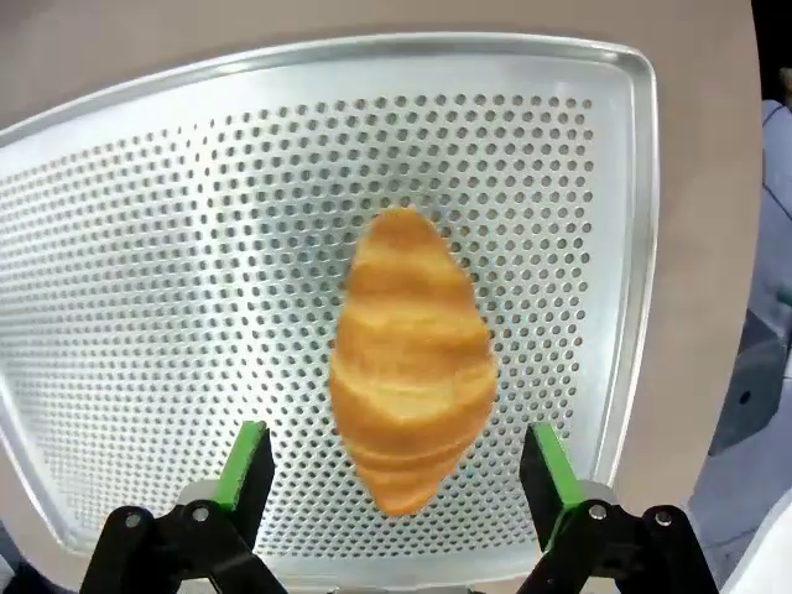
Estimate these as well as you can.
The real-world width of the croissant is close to 6.7 cm.
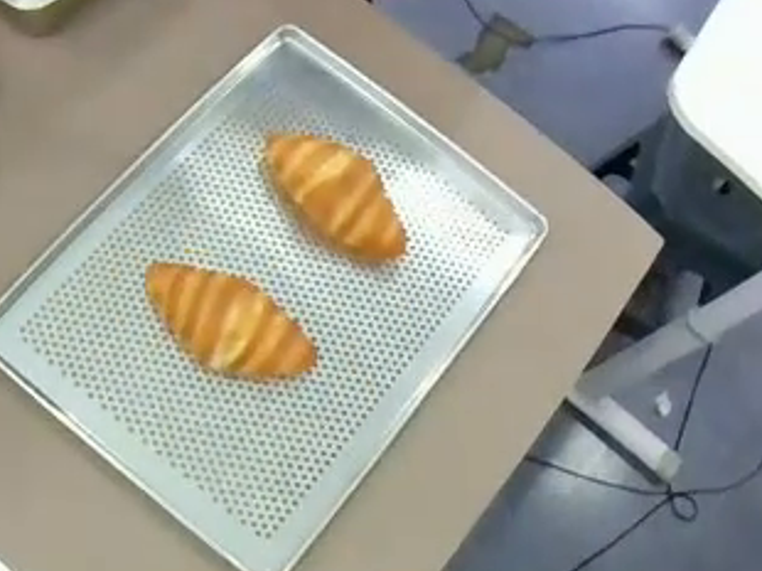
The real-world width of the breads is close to 7.6 cm.
